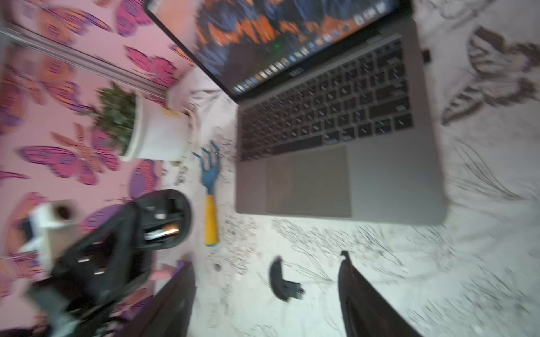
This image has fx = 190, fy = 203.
<question>Taking x to grow rightward, would the offset dx = x_centre - x_object for the small dark stub @ (426, 55) be negative or positive?
1: negative
2: positive</question>
<answer>1: negative</answer>
<question>After turning the image 90 degrees counterclockwise, is the small dark stub @ (426, 55) above or below the wireless mouse @ (163, 218)?
1: above
2: below</question>
<answer>1: above</answer>
